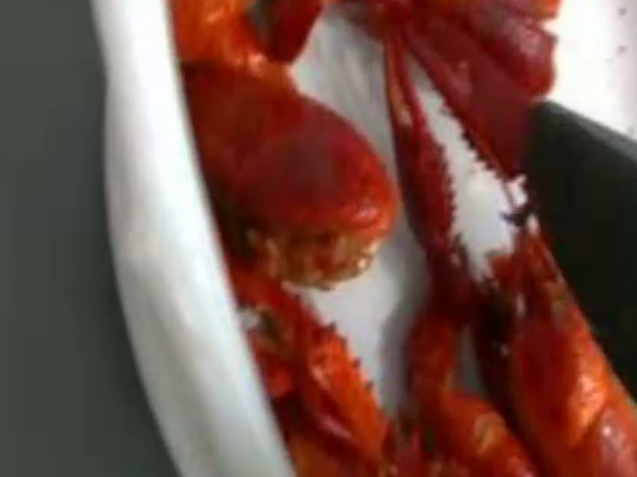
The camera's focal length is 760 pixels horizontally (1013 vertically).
Input: how far between the scraps seen at (293, 168) and the surface at (321, 143)
Output: 7 millimeters.
Input: how far between the surface at (149, 146) and the surface at (309, 149)
[1] 141 millimeters
[2] 74 millimeters
Output: 2
Input: how far between the surface at (515, 82) and the surface at (380, 123)
[1] 58 millimeters
[2] 31 millimeters
[3] 110 millimeters
Output: 2
Input: how far between the surface at (123, 457) and the surface at (182, 471)
[1] 125 millimeters
[2] 13 millimeters
[3] 28 millimeters
[4] 59 millimeters
Output: 2
Input: Tell me the distance from the viewpoint to the scraps seen at (293, 168).
[1] 152 millimeters
[2] 80 millimeters
Output: 1
